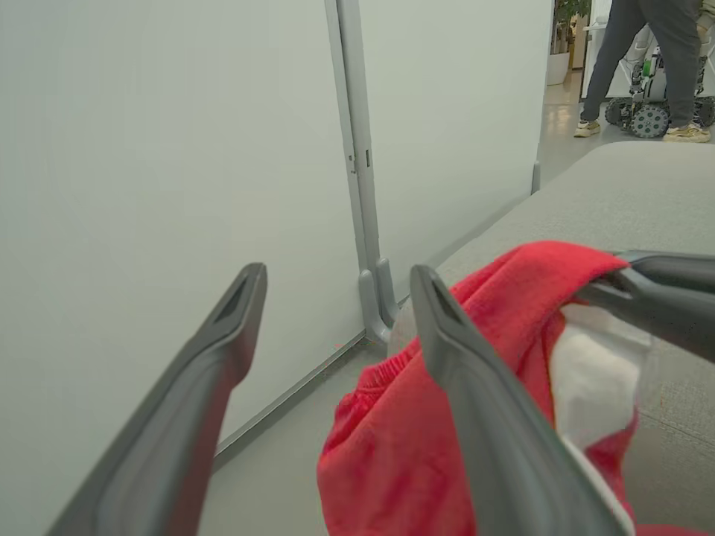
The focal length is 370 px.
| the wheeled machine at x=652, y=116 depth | 2276 mm |
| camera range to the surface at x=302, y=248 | 691 mm |
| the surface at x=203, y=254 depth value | 543 mm |
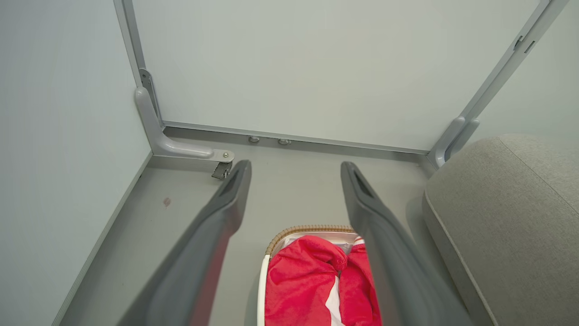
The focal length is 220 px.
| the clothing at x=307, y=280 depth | 347 mm |
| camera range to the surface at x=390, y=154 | 885 mm |
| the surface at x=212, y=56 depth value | 547 mm |
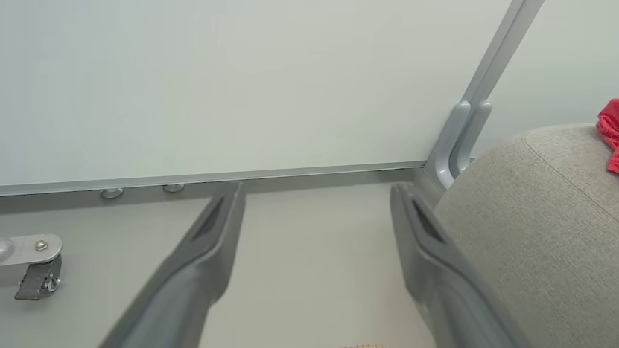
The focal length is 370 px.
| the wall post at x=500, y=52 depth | 697 mm |
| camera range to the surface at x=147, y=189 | 688 mm |
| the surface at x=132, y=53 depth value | 468 mm |
